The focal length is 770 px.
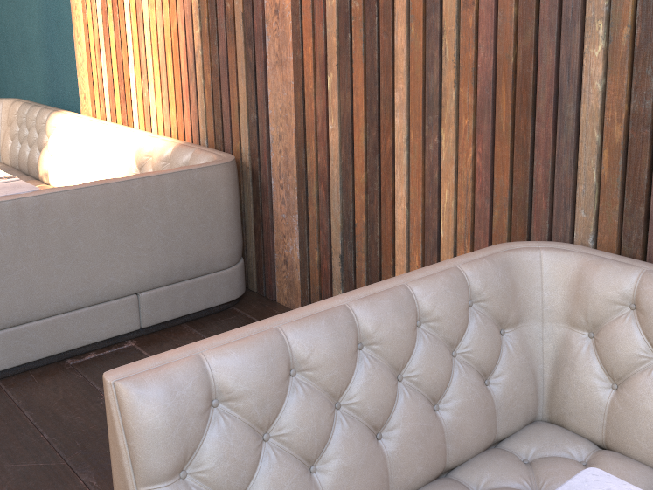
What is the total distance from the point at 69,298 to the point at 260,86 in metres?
1.48

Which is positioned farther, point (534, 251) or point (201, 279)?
point (201, 279)

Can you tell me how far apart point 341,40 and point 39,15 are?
14.1 ft

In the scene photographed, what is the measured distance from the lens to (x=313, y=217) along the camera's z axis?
4.09m

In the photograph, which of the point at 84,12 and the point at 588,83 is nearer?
the point at 588,83

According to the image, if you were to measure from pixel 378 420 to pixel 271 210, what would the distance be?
2323 millimetres

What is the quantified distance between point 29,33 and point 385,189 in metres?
4.96

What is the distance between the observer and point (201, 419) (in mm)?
1930

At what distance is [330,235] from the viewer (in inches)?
159

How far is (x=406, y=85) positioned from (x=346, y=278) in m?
1.11

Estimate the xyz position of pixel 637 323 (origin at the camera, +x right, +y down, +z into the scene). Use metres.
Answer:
(0.99, 0.25, 2.45)

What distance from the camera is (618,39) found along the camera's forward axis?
2500 millimetres

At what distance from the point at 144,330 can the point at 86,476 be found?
125 centimetres

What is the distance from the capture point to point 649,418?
7.80ft

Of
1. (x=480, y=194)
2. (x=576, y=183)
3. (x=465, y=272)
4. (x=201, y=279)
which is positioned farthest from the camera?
(x=201, y=279)

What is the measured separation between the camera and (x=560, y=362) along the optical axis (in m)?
2.63

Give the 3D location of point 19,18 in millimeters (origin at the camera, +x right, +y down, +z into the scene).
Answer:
(-2890, -2134, 7270)

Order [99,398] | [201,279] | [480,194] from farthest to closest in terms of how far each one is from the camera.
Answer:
[201,279] > [99,398] > [480,194]

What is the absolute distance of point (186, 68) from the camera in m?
4.84

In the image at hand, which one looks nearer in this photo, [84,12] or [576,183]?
[576,183]

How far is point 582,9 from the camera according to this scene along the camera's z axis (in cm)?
259

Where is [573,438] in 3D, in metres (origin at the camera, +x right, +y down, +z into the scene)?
(0.81, 0.63, 2.55)

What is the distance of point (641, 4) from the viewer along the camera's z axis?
2.41 metres
